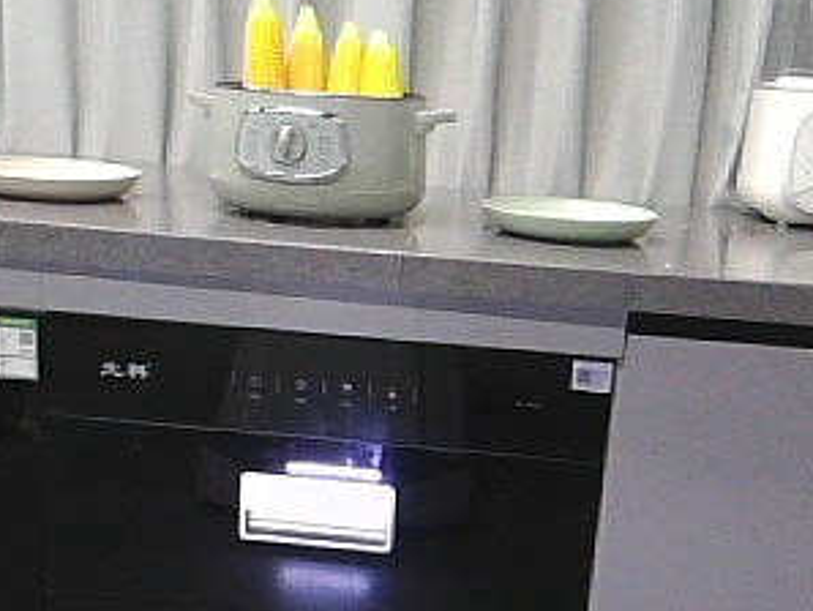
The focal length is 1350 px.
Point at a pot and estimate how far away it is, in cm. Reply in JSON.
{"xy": [290, 154], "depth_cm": 141.4}
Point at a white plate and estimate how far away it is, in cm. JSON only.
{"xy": [12, 175], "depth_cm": 147.7}
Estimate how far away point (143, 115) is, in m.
1.953
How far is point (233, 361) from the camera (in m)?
1.393
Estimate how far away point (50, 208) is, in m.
1.452
